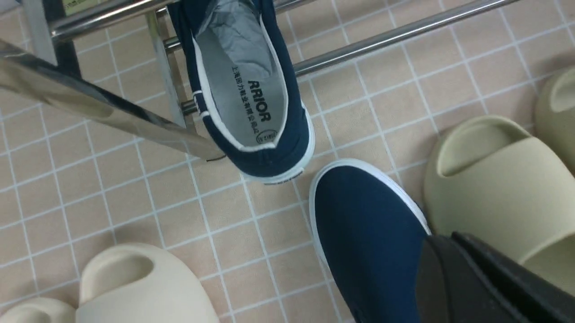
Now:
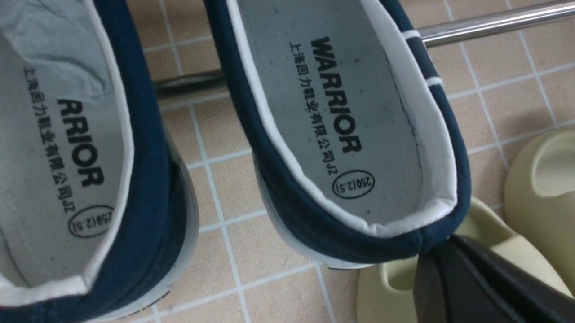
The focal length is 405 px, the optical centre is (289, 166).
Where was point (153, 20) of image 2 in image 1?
[283, 30]
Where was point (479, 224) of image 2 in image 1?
[508, 133]
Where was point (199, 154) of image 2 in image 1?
[316, 108]
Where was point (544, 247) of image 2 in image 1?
[558, 146]
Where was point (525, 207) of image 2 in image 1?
[547, 121]
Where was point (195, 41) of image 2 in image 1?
[309, 38]
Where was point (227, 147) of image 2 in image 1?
[333, 103]
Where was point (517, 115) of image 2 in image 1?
[547, 57]
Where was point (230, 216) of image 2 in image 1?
[338, 144]
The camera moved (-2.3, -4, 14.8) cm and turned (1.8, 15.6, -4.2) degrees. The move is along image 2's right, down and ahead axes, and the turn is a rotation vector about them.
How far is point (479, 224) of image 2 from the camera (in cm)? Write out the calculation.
Match in image 1: (508, 133)
Lens distortion: small
Corrected for the turn = (508, 133) rotated by (-1.8, -15.6, 4.2) degrees = (382, 159)
Parallax in x = 382 - 479 = -97 px
Pixels from centre = 382 - 289 = 93 px
Depth = (focal length * move right - pixels from centre * move ahead) / parallax = (405 * (-2.3) - 93 * 14.8) / (-97) = (-931.5 - 1376.4) / (-97) = -2307.9 / (-97) = 23.8 cm
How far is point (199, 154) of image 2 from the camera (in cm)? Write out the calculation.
Match in image 1: (316, 108)
Lens distortion: small
Corrected for the turn = (316, 108) rotated by (-1.8, -15.6, 4.2) degrees = (209, 118)
Parallax in y = 118 - 154 = -36 px
Pixels from centre = 118 - 166 = -48 px
Depth = (focal length * move down - pixels from centre * move ahead) / parallax = (405 * (-4) - (-48) * 14.8) / (-36) = (-1620 - (-710.4)) / (-36) = -909.6 / (-36) = 25.3 cm
